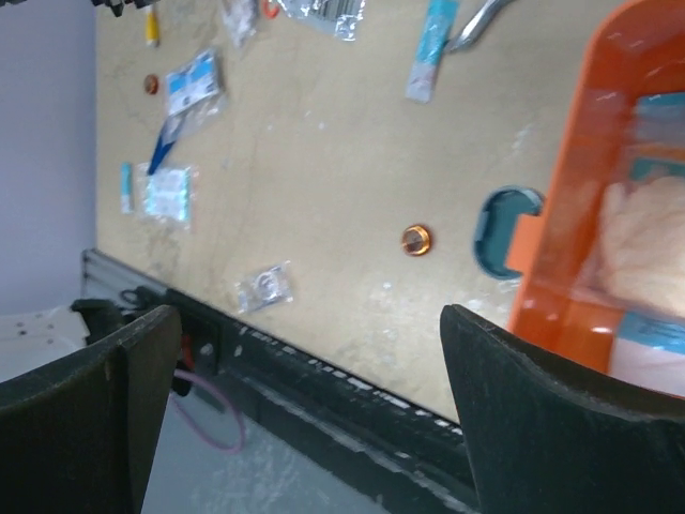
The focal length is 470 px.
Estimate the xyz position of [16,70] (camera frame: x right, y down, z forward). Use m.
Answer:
(-0.476, -0.273, 0.649)

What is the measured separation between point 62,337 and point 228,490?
29.5 centimetres

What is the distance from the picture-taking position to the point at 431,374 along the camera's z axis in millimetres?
403

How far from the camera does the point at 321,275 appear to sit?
469 millimetres

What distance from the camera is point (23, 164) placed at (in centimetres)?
68.4

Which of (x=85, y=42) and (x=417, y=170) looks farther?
(x=85, y=42)

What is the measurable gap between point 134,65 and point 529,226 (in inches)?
24.41

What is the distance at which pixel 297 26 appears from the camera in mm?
453

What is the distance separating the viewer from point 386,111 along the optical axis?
40.3cm

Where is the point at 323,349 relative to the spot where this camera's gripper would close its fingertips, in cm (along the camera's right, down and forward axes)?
(-0.9, 7.7, 32.8)

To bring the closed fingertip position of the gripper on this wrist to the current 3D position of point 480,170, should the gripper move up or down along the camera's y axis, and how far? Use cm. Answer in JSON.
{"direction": "up", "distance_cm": 8.3}

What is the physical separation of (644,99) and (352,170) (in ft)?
0.74

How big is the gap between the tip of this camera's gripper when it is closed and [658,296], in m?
0.23

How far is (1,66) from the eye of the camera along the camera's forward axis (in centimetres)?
63.3

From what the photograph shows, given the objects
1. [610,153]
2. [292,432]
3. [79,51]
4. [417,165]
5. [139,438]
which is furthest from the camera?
[79,51]

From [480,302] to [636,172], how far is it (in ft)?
0.45

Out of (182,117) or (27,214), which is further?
(27,214)

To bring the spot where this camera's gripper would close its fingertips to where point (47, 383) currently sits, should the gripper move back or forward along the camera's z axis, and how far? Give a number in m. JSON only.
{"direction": "back", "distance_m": 0.068}

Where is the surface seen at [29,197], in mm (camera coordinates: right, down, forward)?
(-495, -94, 702)

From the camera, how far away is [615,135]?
0.905ft

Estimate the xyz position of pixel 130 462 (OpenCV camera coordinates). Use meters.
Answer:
(-0.049, 0.048, 0.104)

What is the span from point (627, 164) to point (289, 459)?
430 millimetres

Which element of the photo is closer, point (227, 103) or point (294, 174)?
point (294, 174)

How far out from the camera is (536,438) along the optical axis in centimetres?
8.7

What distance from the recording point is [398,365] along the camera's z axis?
423 mm

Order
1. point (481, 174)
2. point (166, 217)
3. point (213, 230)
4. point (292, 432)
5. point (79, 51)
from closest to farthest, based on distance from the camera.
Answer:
point (481, 174) → point (292, 432) → point (213, 230) → point (166, 217) → point (79, 51)

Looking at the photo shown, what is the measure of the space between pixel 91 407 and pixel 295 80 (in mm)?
427
